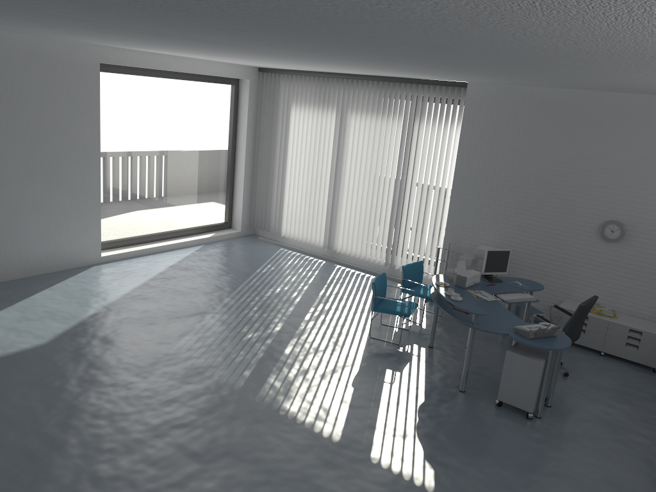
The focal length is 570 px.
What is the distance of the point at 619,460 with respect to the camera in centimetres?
497

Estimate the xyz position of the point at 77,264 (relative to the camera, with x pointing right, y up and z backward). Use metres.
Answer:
(-3.74, -0.28, -8.47)

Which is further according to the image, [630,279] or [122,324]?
[630,279]

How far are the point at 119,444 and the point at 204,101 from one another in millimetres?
6957

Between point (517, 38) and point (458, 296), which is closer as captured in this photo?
point (517, 38)

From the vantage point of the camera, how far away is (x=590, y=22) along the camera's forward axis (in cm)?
221

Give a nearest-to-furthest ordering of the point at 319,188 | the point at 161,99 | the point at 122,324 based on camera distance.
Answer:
the point at 122,324 < the point at 161,99 < the point at 319,188

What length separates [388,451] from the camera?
477 centimetres

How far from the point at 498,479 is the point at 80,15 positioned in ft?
15.3

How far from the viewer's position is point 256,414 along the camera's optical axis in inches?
201

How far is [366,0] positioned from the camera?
222 cm

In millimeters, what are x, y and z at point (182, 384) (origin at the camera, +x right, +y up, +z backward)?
(-1410, -1342, -5497)

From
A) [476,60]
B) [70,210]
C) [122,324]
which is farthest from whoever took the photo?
[70,210]

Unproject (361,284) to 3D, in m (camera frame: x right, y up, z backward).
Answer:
(0.53, -0.60, -9.00)

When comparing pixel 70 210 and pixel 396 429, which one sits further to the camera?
pixel 70 210

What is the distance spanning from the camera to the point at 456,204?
851cm

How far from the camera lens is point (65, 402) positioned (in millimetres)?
5014

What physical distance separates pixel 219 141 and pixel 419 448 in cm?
735

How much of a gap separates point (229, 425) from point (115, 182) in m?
5.46

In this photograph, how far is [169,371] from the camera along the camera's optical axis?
5730mm

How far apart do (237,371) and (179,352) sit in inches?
29.5

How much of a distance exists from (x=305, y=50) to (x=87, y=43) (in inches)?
165

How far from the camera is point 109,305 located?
722 centimetres
